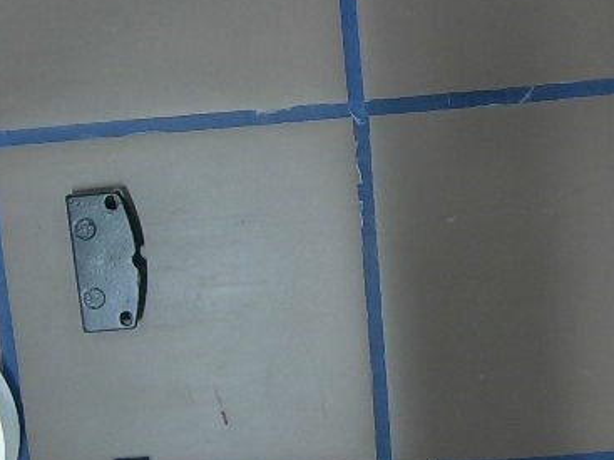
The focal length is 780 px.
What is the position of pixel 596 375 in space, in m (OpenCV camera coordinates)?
(0.185, 0.093, 0.497)

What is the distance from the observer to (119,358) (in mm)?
513

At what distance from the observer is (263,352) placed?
50.6cm

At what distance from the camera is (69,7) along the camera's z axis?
1.546ft

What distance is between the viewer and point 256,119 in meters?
0.48

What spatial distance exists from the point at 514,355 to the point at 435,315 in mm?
57

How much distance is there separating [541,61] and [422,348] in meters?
0.19

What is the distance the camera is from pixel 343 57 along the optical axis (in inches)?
18.40

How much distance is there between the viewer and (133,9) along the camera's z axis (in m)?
0.47

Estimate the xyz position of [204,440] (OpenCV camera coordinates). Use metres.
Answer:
(-0.067, 0.139, 0.520)

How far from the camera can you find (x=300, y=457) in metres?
0.52

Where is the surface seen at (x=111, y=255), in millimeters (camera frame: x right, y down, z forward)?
(-122, 16, 490)

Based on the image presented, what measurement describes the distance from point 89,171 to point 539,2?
295mm

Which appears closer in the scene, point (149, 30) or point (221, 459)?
point (149, 30)

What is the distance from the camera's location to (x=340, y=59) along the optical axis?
0.47 metres

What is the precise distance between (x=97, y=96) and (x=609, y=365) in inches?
14.35

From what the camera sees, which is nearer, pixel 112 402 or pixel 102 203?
pixel 102 203

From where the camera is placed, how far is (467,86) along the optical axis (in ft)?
1.53

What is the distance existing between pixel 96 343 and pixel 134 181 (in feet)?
0.36

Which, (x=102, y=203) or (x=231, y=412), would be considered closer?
(x=102, y=203)

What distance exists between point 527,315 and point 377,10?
212 millimetres
